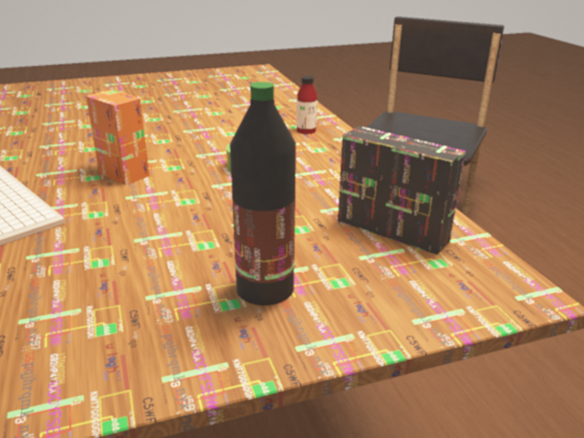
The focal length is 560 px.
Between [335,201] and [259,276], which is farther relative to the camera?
[335,201]

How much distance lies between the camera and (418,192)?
916mm

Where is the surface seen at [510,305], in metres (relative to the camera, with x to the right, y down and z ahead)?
(0.318, 0.126, 0.824)

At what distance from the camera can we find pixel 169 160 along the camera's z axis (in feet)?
4.220

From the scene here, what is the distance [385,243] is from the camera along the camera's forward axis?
973 millimetres

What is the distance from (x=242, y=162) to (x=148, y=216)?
0.396 metres

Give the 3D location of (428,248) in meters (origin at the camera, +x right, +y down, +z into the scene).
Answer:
(0.228, 0.050, 0.946)

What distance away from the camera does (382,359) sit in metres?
0.722

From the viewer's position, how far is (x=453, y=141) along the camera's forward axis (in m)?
2.126

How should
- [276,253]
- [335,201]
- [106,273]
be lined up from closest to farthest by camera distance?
[276,253] < [106,273] < [335,201]

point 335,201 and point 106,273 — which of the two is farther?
point 335,201

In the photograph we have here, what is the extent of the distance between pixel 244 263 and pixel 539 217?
2.148m

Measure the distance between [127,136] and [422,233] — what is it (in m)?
0.610

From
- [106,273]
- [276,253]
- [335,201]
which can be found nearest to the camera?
[276,253]

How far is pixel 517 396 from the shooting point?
5.328ft

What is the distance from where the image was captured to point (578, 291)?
6.813 feet

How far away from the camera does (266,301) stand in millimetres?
813

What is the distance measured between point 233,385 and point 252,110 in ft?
1.111

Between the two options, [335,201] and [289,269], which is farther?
[335,201]

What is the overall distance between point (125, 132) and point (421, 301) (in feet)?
2.193

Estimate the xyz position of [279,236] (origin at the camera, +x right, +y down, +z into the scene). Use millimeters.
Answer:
(-17, 24, 768)

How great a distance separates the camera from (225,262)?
0.915 metres

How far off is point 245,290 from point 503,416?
108.2cm
